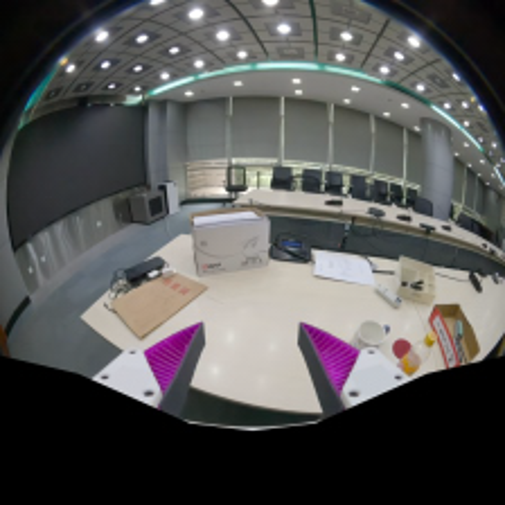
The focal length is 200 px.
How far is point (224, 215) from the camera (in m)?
0.868
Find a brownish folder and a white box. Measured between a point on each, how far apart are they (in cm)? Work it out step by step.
Brownish folder: at (156, 300), depth: about 65.7 cm
White box: at (231, 240), depth: about 79.0 cm
Offset across the image: about 35.5 cm
Depth offset = 79.0 - 65.7 = 13.3 cm
Distance = sqrt(offset across the image^2 + depth offset^2) = sqrt(35.5^2 + 13.3^2) = 37.9 cm
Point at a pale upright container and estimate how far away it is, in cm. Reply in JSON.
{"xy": [413, 280], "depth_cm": 64.3}
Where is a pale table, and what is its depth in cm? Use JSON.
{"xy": [249, 316], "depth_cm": 62.0}
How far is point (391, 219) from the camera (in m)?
1.704
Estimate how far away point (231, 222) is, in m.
0.785
